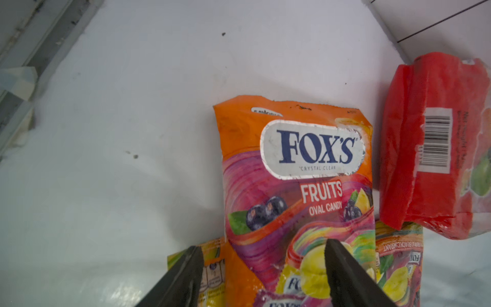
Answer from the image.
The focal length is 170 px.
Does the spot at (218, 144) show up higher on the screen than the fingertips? Yes.
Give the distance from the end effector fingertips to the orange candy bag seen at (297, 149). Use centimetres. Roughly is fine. 6 centimetres.
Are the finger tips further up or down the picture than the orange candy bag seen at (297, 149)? Down.
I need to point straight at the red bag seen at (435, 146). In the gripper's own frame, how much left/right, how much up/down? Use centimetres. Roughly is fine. Right: 14 centimetres / up: 3 centimetres.
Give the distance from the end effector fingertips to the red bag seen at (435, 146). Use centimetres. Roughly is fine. 16 centimetres.
